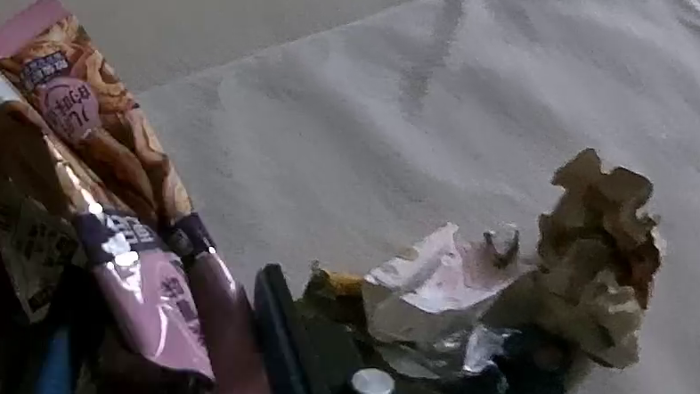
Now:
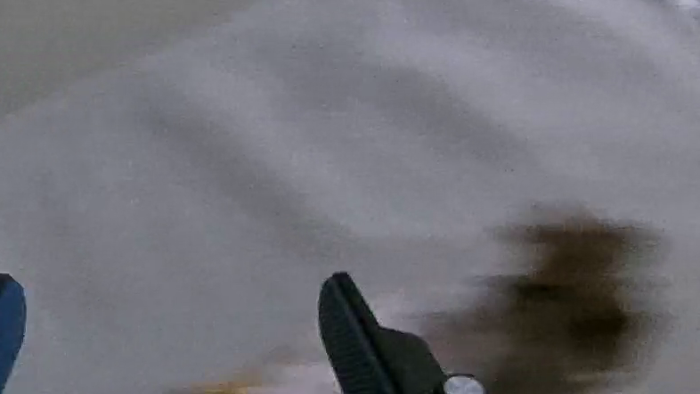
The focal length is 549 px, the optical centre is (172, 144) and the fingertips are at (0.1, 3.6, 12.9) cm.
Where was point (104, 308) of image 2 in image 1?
[233, 234]
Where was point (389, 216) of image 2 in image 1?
[469, 176]
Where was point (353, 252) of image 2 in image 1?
[436, 200]
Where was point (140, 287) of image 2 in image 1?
[262, 218]
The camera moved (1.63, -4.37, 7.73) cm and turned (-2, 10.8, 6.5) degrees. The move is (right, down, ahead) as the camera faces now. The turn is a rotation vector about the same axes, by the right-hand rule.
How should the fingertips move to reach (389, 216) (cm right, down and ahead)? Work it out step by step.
In image 1: (469, 176)
Lens distortion: significant, but it mostly cancels in the depth
Without the rotation = (469, 176) rotated by (2, -10.8, -6.5) degrees = (347, 129)
Shift in y = 129 - 216 = -87 px
Pixels from centre = 129 - 144 = -15 px
Depth = (focal length * move down - pixels from centre * move ahead) / shift = (549 * (-4.37) - (-15) * 7.73) / (-87) = (-2399.13 - (-115.95)) / (-87) = -2283.18 / (-87) = 26.2 cm
Right of the camera ~ 11.0 cm
Down from the camera ~ 3.6 cm
From the fingertips = (right, down, depth) - fingertips = (11.0, 3.6, 26.2) - (0.1, 3.6, 12.9) = (10.9, 0.0, 13.3) cm
If I closed now, would that point be between the fingertips? no
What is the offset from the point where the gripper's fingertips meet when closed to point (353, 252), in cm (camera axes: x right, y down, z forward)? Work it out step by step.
In image 1: (436, 200)
Lens distortion: significant, but it mostly cancels in the depth
Without the rotation = (436, 200) rotated by (2, -10.8, -6.5) degrees = (321, 155)
Shift in y = 155 - 252 = -97 px
Pixels from centre = 155 - 144 = 11 px
Depth = (focal length * move down - pixels from centre * move ahead) / shift = (549 * (-4.37) - 11 * 7.73) / (-97) = (-2399.13 - 85.03) / (-97) = -2484.16 / (-97) = 25.6 cm
Right of the camera ~ 8.9 cm
Down from the camera ~ 5.3 cm
From the fingertips = (right, down, depth) - fingertips = (8.9, 5.3, 25.6) - (0.1, 3.6, 12.9) = (8.8, 1.7, 12.7) cm
If I closed now, would that point be between the fingertips? no
